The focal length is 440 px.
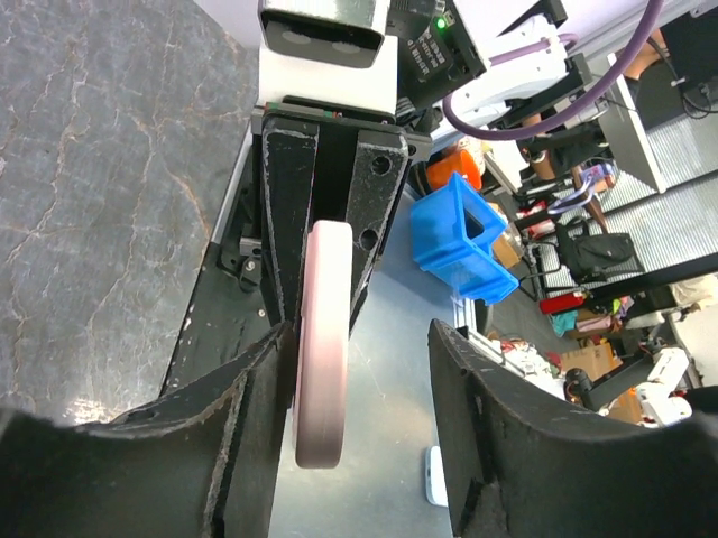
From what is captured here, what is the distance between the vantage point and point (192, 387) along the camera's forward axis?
8.9 centimetres

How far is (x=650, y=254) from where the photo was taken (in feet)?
12.286

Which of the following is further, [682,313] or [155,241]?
[682,313]

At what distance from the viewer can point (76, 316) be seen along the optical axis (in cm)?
34.7

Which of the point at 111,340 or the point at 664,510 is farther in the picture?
the point at 111,340

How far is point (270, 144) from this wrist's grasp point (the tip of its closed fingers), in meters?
0.081

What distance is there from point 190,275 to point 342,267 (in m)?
0.355

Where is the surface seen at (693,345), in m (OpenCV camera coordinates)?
(2.677, 0.615, 3.545)

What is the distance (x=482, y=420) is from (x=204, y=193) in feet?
1.551

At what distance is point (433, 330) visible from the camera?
0.427 feet

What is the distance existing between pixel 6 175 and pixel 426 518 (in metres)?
0.603

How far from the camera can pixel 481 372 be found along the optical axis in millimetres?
96

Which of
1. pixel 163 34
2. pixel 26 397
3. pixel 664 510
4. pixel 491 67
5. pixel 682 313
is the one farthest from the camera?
pixel 682 313

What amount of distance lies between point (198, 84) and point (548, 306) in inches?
158.01

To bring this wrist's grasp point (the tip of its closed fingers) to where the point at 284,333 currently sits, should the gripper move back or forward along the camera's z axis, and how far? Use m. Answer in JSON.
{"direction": "back", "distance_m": 0.022}

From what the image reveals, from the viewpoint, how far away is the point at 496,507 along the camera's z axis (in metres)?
0.068

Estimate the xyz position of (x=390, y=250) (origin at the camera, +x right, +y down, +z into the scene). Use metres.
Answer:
(0.043, -0.034, 0.750)

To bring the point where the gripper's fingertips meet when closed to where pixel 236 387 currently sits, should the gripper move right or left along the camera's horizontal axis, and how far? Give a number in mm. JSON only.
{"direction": "left", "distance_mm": 24}

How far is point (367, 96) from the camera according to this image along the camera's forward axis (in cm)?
19.0

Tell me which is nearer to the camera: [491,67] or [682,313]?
[491,67]

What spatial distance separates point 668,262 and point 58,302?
171.31 inches

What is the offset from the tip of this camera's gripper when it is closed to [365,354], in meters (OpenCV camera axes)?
(0.001, 0.097, 0.455)

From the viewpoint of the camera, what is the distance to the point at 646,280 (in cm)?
369.4

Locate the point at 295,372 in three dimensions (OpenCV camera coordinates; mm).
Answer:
(-22, 32, 138)

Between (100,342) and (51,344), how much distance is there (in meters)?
0.034

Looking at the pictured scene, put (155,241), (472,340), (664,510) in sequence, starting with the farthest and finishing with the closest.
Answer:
(472,340)
(155,241)
(664,510)

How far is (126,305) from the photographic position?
380 mm
